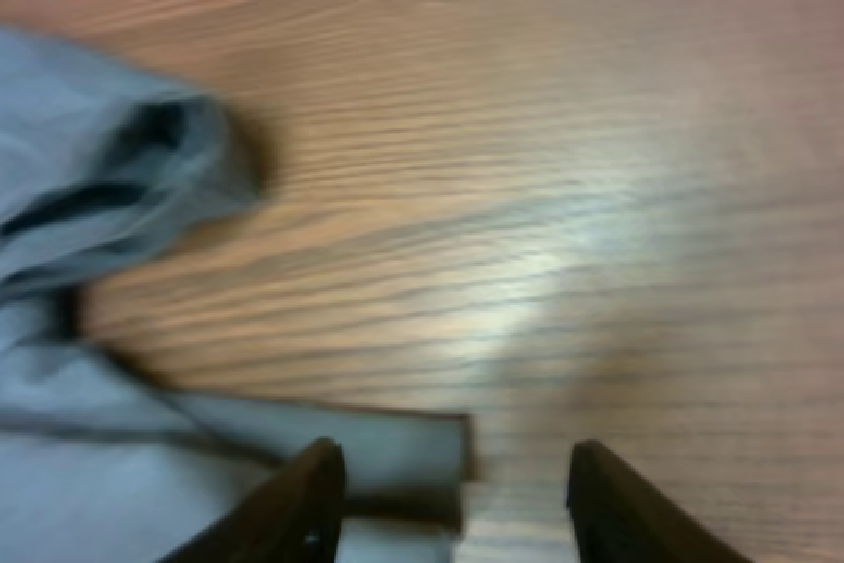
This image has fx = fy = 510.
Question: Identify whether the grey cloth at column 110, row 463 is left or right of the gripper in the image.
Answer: left

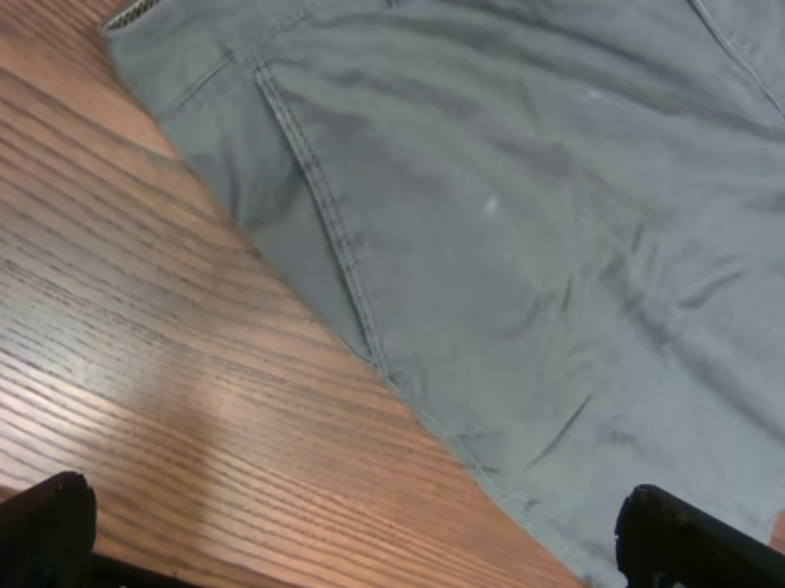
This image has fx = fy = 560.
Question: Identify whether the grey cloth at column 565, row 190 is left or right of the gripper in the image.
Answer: right

